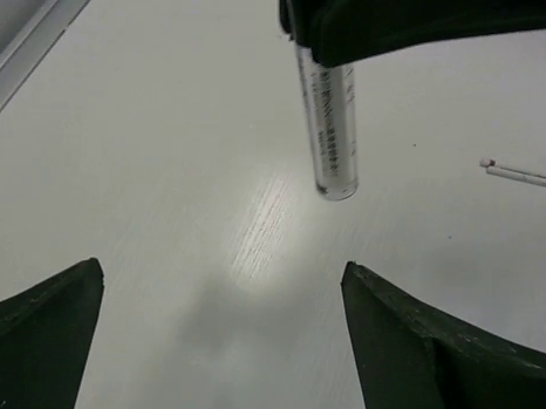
how far away is the spot at pixel (68, 170) from the camera in this shot
A. 1.87 m
B. 0.91 m
C. 0.44 m
-> C
From where this photo was taken, how far away is the spot at pixel (212, 285)?
A. 1.24 m
B. 0.72 m
C. 0.42 m
-> C
the depth at the spot at pixel (57, 281)?
A. 0.21 m
B. 0.12 m
C. 0.65 m
D. 0.37 m
-> B
Depth estimate for the spot at pixel (142, 394), please.
A. 0.21 m
B. 0.38 m
-> B
